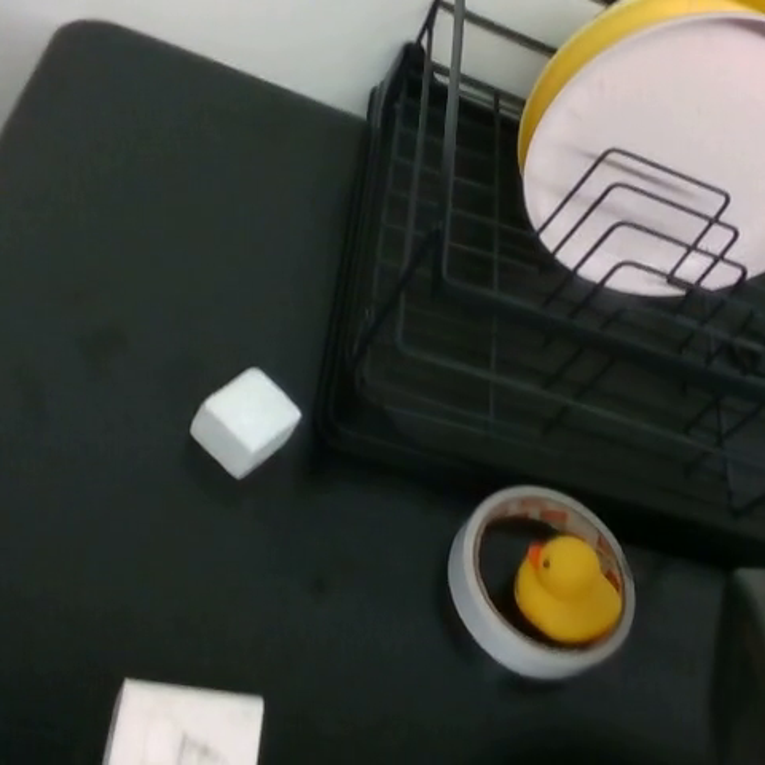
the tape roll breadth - 95 mm
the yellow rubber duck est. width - 43 mm
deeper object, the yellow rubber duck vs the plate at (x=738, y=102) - The plate
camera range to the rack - 609 mm
